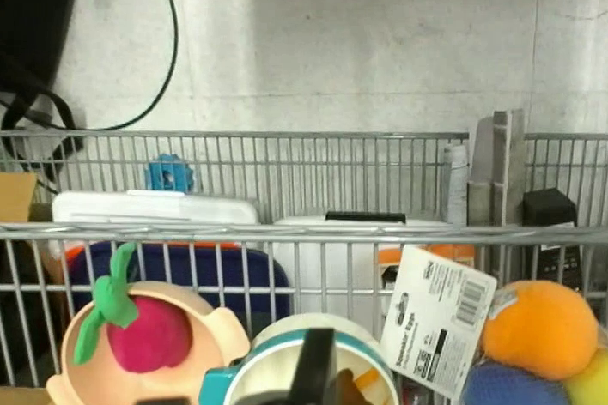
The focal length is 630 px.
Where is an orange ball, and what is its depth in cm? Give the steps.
Location: (541, 329)
Opposite edges: (494, 311), (600, 349)
Span in pixels = √((600 − 494)² + (349 − 311)²) = 113 px
Actual span ≈ 8.1 cm
Distance = focal length × actual span / span in pixels = 630 × 8.1 / 113 = 45.2 cm
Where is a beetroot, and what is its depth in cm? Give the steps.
Location: (150, 335)
Opposite edges: (141, 296), (156, 369)
Span in pixels = √((156 − 141)² + (369 − 296)²) = 75 px
Actual span ≈ 5.3 cm
Distance = focal length × actual span / span in pixels = 630 × 5.3 / 75 = 44.5 cm
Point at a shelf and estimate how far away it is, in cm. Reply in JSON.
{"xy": [330, 231], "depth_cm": 49.0}
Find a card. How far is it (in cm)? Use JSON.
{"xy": [437, 315], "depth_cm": 46.7}
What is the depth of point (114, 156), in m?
1.13
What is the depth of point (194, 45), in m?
1.11
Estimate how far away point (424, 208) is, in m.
1.09
